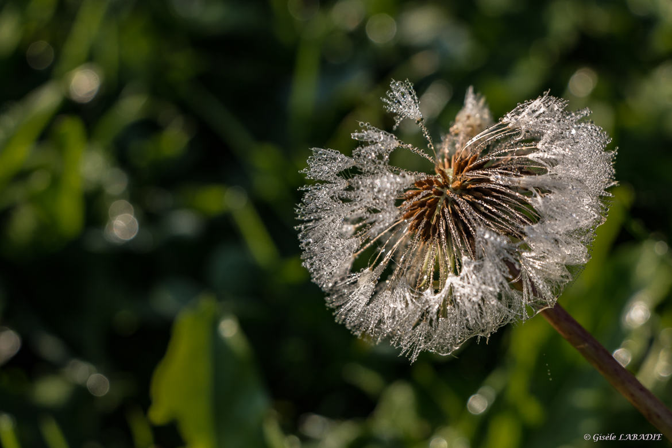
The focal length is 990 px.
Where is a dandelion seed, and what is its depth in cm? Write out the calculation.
Location: (455, 220)
Edge pixels: (313, 274), (611, 161)
Apparent size = √((611 − 313)² + (274 − 161)²) = 319 px
Physical size ≈ 4.0 cm
Distance from the camera = focal length × physical size ÷ apparent size = 990 × 4.0 ÷ 319 = 12.4 cm
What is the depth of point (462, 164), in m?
0.129
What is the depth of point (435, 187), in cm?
12.6
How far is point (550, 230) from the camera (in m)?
0.117
